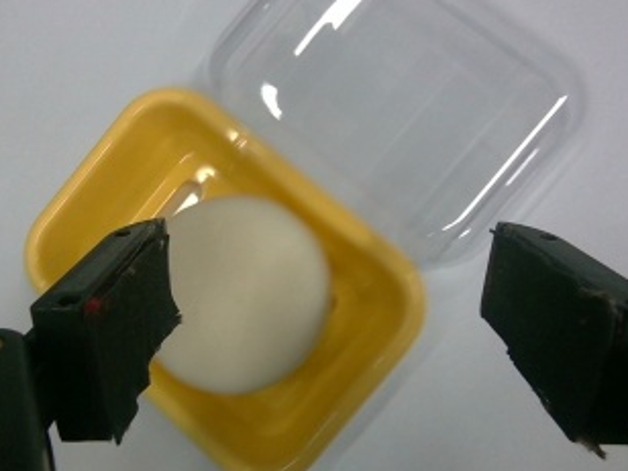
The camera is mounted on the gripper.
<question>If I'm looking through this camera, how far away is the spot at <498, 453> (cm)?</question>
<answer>about 17.5 cm</answer>
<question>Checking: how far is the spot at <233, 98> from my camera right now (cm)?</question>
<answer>about 19.2 cm</answer>
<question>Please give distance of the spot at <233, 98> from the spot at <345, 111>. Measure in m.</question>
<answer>about 0.049 m</answer>
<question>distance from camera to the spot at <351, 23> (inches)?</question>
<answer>about 7.5 in</answer>
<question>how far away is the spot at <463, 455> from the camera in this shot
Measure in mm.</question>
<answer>about 176 mm</answer>
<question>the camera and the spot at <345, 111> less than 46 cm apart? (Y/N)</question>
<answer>Y</answer>
